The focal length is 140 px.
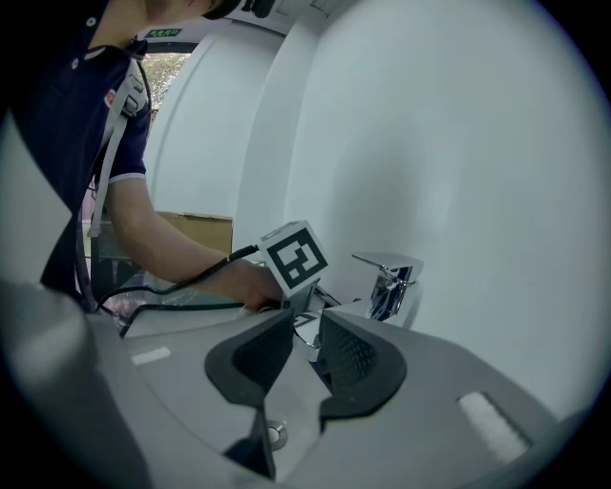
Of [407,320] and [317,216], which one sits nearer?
[407,320]

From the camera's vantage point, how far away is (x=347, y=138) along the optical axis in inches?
12.44

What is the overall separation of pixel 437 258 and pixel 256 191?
594mm

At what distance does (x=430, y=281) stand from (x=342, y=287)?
0.18m

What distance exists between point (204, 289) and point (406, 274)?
9.39 inches

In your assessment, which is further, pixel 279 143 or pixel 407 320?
pixel 279 143

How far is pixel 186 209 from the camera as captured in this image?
0.67 m

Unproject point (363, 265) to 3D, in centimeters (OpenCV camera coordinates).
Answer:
(11.4, 4.9, 27.5)

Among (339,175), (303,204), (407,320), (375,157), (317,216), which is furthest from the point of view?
(303,204)

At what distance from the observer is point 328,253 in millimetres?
360

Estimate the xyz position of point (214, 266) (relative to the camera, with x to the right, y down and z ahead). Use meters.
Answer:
(-0.107, 0.030, 0.150)

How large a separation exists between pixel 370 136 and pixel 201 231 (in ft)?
2.80

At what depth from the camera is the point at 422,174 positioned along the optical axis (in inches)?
7.00

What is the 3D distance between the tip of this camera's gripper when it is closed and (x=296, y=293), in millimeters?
39

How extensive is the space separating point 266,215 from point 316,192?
0.854 feet

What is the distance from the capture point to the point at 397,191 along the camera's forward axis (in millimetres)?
217

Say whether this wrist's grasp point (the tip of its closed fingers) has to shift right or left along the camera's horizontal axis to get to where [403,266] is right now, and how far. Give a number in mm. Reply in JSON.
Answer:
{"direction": "right", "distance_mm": 106}

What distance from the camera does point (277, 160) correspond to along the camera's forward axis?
56.0 centimetres

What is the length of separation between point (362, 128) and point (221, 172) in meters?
0.77

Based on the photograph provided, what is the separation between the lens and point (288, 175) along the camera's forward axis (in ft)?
1.94

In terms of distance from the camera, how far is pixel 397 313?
0.14 meters

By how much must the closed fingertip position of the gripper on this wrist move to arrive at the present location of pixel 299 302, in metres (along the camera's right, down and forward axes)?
(-0.001, 0.013, 0.043)

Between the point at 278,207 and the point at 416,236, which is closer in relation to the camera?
the point at 416,236

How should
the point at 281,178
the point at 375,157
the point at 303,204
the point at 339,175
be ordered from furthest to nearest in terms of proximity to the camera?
the point at 281,178
the point at 303,204
the point at 339,175
the point at 375,157

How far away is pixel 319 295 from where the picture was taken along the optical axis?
0.554 feet

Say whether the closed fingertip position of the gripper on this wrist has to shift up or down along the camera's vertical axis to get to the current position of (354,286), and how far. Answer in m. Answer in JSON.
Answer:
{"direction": "down", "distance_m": 0.042}

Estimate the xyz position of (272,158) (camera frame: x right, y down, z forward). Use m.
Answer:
(-0.142, -0.351, 0.550)
